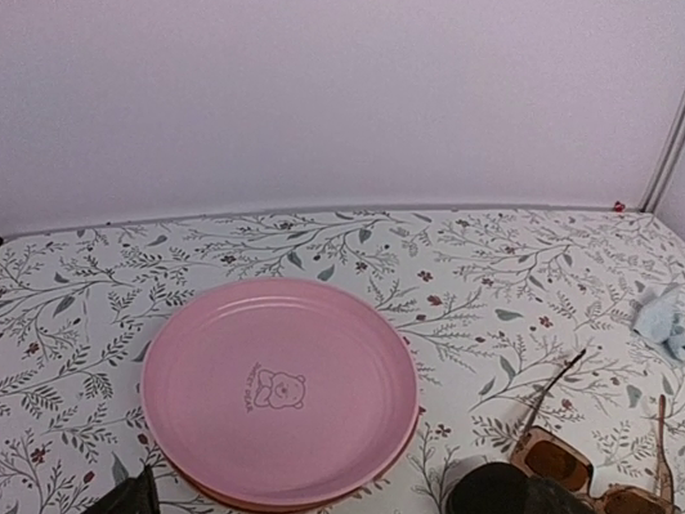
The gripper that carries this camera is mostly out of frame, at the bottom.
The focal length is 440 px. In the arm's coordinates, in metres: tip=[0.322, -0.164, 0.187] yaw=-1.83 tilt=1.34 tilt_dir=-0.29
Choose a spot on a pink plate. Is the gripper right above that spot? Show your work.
Pink plate: pixel (280, 381)
Spot straight below the gripper: below the picture
Gap right in the picture ≈ -0.024 m
Gap up in the picture ≈ 0.165 m
Picture right, in the arm's axes = (cos(yaw), sin(yaw)) = (cos(-1.83), sin(-1.83)) = (-0.256, -0.967)
Picture up, in the arm's axes = (-sin(yaw), cos(yaw)) = (0.967, -0.256)
Move = gap right · picture right + gap up · picture up = -0.024 · (-0.256, -0.967) + 0.165 · (0.967, -0.256) = (0.166, -0.019) m
Target = tip + move = (0.322, -0.164) + (0.166, -0.019) = (0.488, -0.183) m
Length of the move = √(0.166² + (-0.019)²) = 0.167 m
Lined up (within 0.02 m)? 0.167 ≥ 0.02, so no
